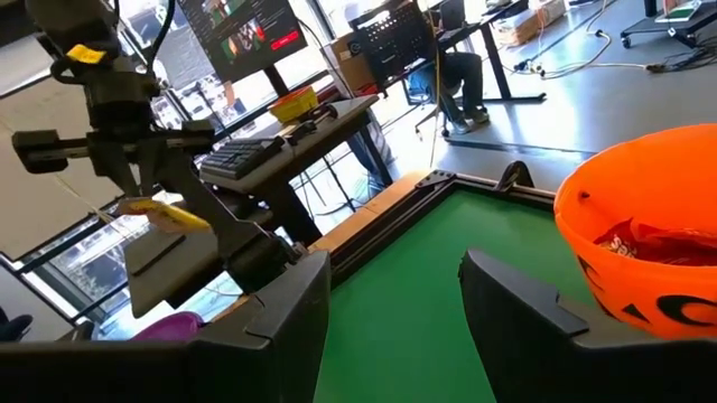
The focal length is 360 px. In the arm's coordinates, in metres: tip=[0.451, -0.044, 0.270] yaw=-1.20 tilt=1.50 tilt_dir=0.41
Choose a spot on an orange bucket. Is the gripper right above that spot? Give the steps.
Orange bucket: pixel (648, 179)
Going straight down, the gripper lands: below the image
Gap right in the image ≈ 0.199 m
Gap up in the image ≈ 0.224 m
Image right, in the arm's axes = (cos(yaw), sin(yaw)) = (cos(-1.20), sin(-1.20)) = (0.362, -0.932)
Image up, in the arm's axes = (-sin(yaw), cos(yaw)) = (0.932, 0.362)
Move = gap right · image right + gap up · image up = 0.199 · (0.362, -0.932) + 0.224 · (0.932, 0.362) = (0.281, -0.104) m
Target = tip + move = (0.451, -0.044) + (0.281, -0.104) = (0.732, -0.148) m
Distance to move = √(0.281² + (-0.104)²) = 0.300 m
Lined up (within 0.02 m)? 0.300 ≥ 0.02, so no
